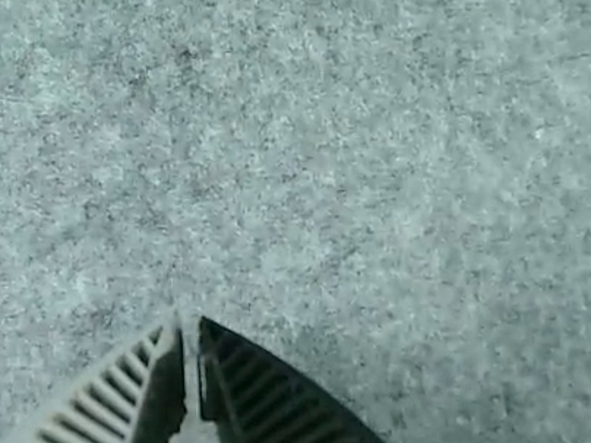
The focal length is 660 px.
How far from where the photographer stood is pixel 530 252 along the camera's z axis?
0.627ft

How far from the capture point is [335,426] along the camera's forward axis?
0.098 metres

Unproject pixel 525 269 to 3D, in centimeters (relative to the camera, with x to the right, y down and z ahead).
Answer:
(6.5, 1.4, 19.0)

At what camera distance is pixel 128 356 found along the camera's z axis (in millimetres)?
114

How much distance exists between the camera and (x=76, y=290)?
0.182 m

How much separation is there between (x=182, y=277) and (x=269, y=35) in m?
0.074

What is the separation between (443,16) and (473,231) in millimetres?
63

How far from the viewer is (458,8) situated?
0.654 ft

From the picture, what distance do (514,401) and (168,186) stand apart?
0.373 feet

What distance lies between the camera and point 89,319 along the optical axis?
0.181m

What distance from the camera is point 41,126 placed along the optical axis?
0.187 metres

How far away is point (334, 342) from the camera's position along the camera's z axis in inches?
7.25

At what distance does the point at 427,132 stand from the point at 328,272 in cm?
4.9

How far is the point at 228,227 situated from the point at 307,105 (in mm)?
42

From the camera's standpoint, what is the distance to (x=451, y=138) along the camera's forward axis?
19.4 cm

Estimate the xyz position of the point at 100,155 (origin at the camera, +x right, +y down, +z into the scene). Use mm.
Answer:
(-56, -19, 187)

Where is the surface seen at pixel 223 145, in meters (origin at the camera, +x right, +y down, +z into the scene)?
(-0.021, -0.022, 0.190)

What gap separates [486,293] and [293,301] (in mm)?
54
